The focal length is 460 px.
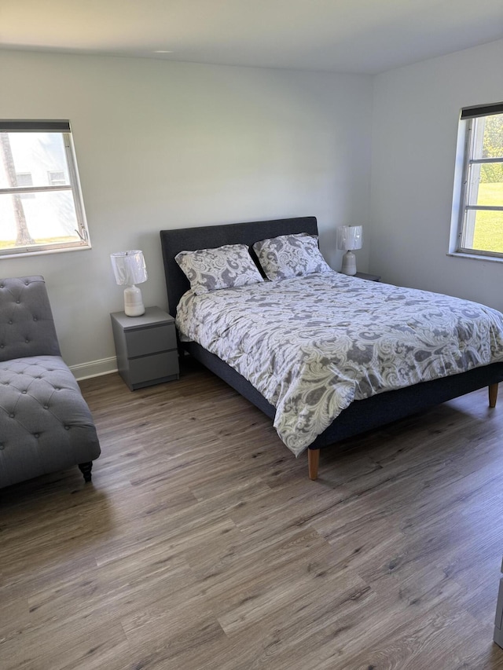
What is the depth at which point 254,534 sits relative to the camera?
2053 mm

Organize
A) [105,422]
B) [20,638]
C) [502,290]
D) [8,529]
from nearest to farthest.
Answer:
1. [20,638]
2. [8,529]
3. [105,422]
4. [502,290]

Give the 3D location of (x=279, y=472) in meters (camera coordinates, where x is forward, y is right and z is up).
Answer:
(2.47, 0.15, -0.74)

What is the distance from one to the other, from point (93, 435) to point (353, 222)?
143 inches

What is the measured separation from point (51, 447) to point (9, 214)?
2044mm

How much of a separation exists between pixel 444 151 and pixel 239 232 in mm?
1959

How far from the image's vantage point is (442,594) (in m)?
1.71

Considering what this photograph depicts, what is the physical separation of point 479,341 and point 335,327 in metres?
0.89

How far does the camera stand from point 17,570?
1.92 metres

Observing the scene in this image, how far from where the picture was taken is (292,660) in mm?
1503

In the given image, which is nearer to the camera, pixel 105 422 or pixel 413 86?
pixel 105 422

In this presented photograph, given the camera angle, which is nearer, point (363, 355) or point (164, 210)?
point (363, 355)

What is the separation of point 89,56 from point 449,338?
3134 mm

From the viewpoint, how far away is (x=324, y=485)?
2.36 m

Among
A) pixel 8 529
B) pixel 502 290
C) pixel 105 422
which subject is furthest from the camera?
pixel 502 290

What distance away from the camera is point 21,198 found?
11.3ft

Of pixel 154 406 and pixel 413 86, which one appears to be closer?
pixel 154 406

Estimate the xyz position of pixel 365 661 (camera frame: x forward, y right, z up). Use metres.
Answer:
(1.49, 0.37, -1.06)

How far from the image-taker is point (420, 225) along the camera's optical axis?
4.45 metres

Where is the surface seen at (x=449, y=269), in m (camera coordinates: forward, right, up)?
(4.26, 1.83, 0.61)

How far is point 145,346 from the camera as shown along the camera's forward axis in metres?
3.47

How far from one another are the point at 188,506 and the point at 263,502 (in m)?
0.37

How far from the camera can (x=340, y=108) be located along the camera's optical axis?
4.50 meters
